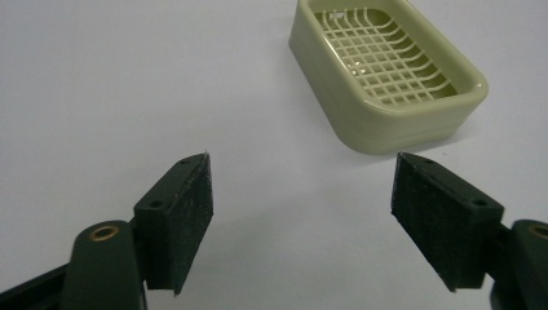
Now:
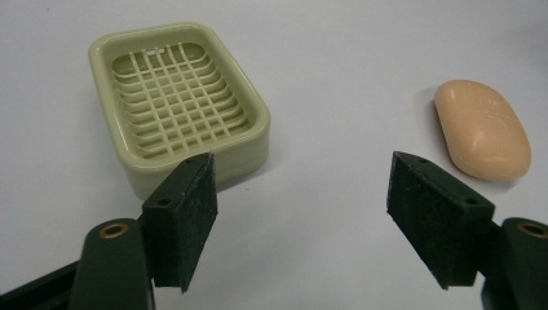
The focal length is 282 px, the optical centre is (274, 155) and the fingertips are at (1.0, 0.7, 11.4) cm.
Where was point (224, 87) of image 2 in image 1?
[417, 53]
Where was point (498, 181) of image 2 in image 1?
out of view
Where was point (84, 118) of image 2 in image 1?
[280, 66]
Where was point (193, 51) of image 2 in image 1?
[375, 17]
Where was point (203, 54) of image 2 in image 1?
[388, 21]
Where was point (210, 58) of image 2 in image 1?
[397, 25]
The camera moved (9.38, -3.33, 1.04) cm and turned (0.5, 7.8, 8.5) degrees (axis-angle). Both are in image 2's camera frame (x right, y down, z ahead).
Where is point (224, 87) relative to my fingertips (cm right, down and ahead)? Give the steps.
Same point in image 1: (417, 53)
Lens distortion: small
Corrected for the turn = (417, 53) rotated by (-0.5, -7.8, -8.5) degrees = (356, 45)
Parallax in x = 356 - 224 = 132 px
Pixels from centre = 356 - 274 = 82 px
Depth = (focal length × move right - pixels from centre × move ahead) / parallax = (282 × 9.38 - 82 × 1.04) / 132 = (2645.16 - 85.28) / 132 = 2559.88 / 132 = 19.4 cm
Right of the camera = (x - centre x) × depth / focal length = (224 - 274) × 19.4 / 282 = -3.4 cm
Down from the camera = (y - centre y) × depth / focal length = (87 - 155) × 19.4 / 282 = -4.7 cm
Offset = (right, down, depth) - fingertips = (-3.4, -4.7, 19.4) - (1.0, 0.7, 11.4) = (-4.4, -5.4, 8.0) cm
Would closing now pinch that exact spot? no
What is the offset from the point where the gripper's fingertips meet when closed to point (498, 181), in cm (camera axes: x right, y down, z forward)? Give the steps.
Same point in image 1: out of view, so can't triangulate
Depth by eye ≈ 18.5 cm
Right of the camera ≈ 14.9 cm
Down from the camera ≈ 1.7 cm
Offset = (right, down, depth) - fingertips = (14.9, 1.7, 18.5) - (1.0, 0.7, 11.4) = (13.9, 1.0, 7.1) cm
Would closing now pinch that exact spot? no
